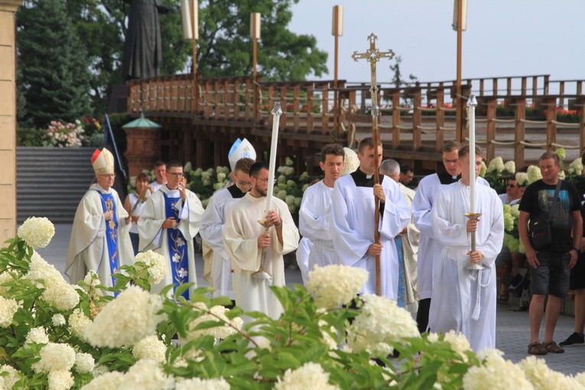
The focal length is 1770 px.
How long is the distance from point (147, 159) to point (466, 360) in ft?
149

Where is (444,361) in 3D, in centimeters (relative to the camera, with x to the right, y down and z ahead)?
(35, 38, 406)

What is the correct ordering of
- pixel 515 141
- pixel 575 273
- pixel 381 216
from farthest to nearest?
1. pixel 515 141
2. pixel 575 273
3. pixel 381 216

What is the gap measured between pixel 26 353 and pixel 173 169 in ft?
34.6

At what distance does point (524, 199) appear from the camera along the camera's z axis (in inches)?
580

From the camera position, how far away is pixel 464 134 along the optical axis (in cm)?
2618

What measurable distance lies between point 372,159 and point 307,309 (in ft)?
27.8

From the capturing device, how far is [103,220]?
17347 millimetres

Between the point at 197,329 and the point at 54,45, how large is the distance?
72.5 m

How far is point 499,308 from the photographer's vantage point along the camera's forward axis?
19871 mm

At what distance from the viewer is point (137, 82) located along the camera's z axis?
62.1m

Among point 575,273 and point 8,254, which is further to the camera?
point 575,273

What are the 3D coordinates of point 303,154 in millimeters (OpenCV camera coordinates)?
(227, -850, 37431)

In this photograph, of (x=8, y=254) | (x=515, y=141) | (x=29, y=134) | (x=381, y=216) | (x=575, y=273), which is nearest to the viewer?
(x=8, y=254)

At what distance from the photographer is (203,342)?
429 cm

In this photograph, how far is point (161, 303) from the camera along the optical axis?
163 inches

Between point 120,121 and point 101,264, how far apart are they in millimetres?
39299

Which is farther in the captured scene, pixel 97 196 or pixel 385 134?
pixel 385 134

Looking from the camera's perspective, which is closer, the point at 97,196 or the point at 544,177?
the point at 544,177

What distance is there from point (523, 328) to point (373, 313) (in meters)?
13.3

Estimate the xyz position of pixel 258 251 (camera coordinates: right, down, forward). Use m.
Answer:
(-0.23, 0.38, 11.99)

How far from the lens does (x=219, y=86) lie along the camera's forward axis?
149 feet

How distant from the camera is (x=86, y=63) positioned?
76822 millimetres
